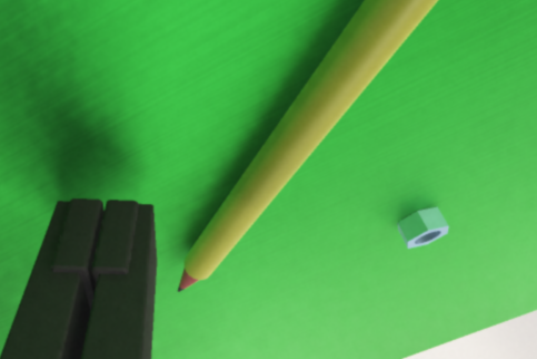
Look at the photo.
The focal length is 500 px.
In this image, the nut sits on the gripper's right.
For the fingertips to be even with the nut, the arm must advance 4.4 centimetres.
